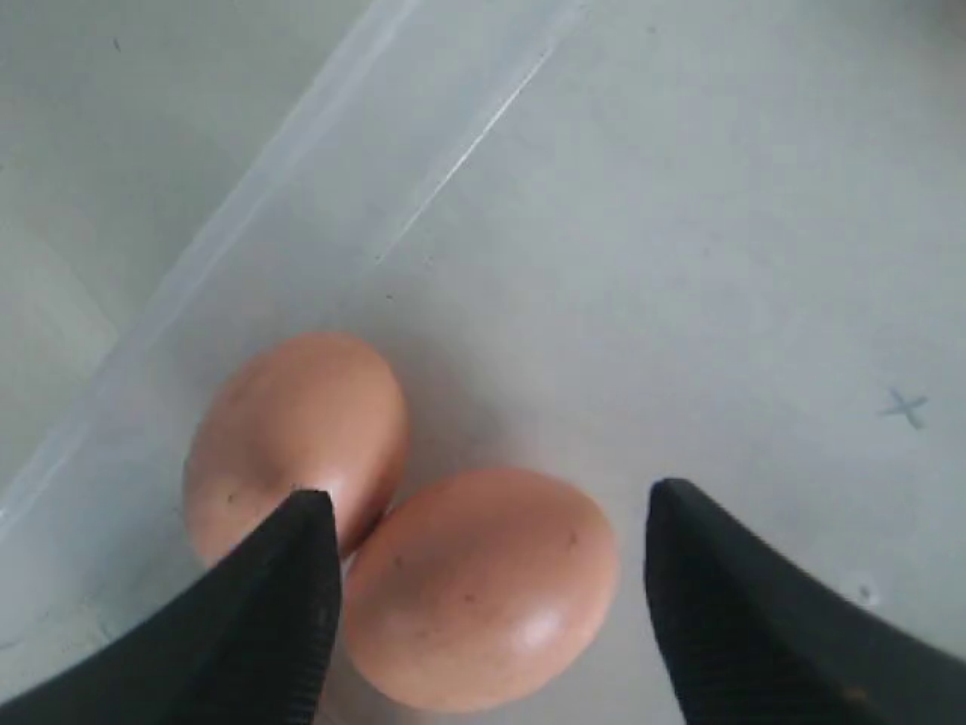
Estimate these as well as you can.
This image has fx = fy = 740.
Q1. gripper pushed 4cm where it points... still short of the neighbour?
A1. no

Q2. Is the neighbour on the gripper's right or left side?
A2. left

